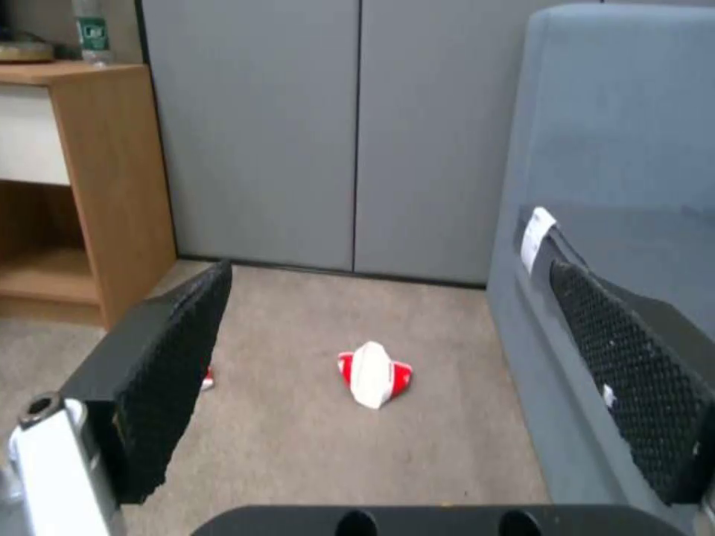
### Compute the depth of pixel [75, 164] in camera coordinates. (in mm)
744 millimeters

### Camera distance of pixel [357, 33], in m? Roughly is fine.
0.92 meters

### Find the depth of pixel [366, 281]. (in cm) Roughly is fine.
115 centimeters

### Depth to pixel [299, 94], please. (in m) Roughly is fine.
0.98 meters

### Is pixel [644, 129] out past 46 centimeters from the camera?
yes

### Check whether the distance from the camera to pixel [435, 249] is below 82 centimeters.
no

